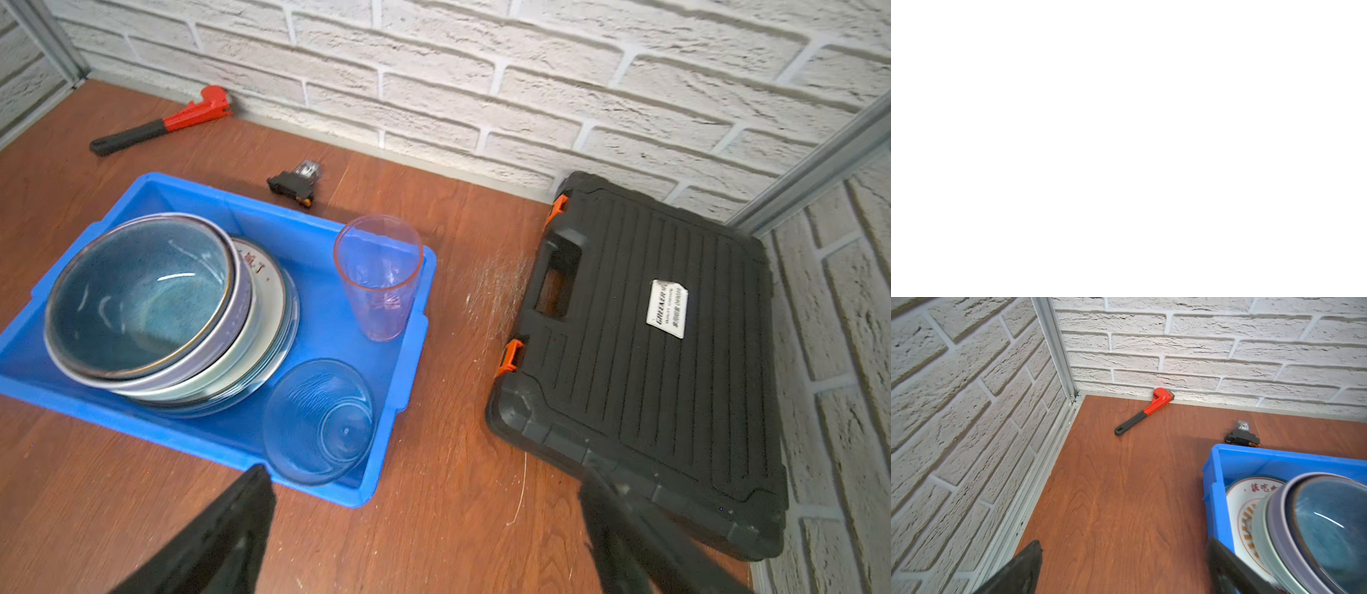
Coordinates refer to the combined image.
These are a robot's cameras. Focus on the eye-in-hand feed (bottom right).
(1) Given the red-headed wrench near x=1143, y=411 and the lettered plate near x=1252, y=489, return the one closer to the camera.
Solution: lettered plate
(2) Give me the range from the camera to the surface at x=1111, y=456. In centimeters, please. Digits only.
Solution: 43.0
(3) Is the surface at x=1119, y=312 more than 20 centimeters from where the picture was taken? Return a boolean.
Solution: True
(4) Estimate the distance between the camera and the surface at x=977, y=457. In centimeters, please. Digits only.
Solution: 30.7
(5) Estimate how far from the lens the surface at x=1185, y=495 is. In centimeters, please. Digits only.
Solution: 36.7
(6) What's the depth to the surface at x=1222, y=392 (centimeters)? Digits only.
Solution: 51.5
(7) Using depth, how far is the lettered plate near x=1252, y=489 from the red-headed wrench near x=1143, y=411 (centimeters)? Digits only.
Solution: 31.0
(8) If you stretched a string from the surface at x=1185, y=495 straight to the surface at x=1016, y=539, how long would it be (centimeters)? Digits only.
Solution: 36.7
